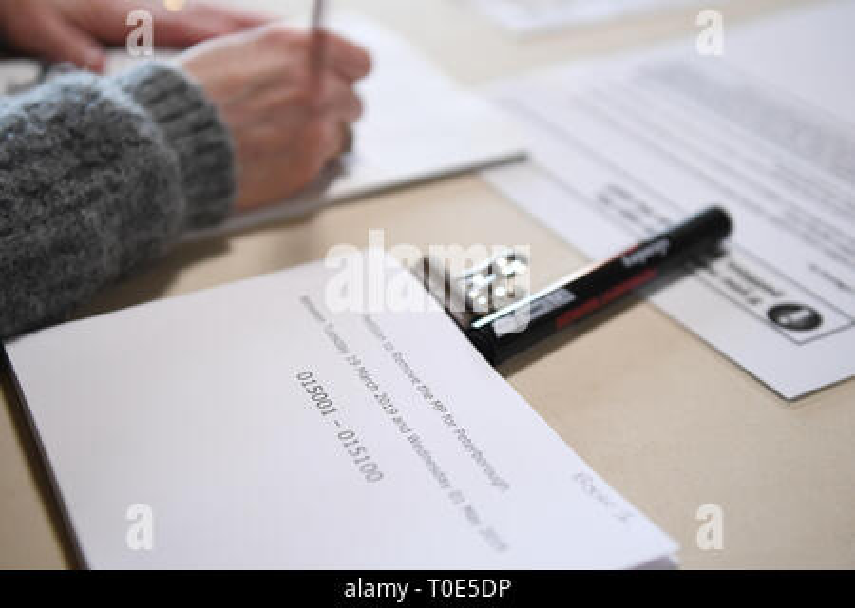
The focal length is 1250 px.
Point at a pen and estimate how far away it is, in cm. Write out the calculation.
Location: (593, 287)
Opposite edges: (475, 346), (728, 217)
Size in pixels = sqrt((728 - 475)**2 + (346 - 217)**2) = 284 px
True size ~ 12.0 cm
Distance = focal length * true size / size in pixels = 1250 * 12.0 / 284 = 52.8 cm
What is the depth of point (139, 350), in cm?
49.3
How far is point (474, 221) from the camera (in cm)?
58.9
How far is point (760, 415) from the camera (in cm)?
49.8
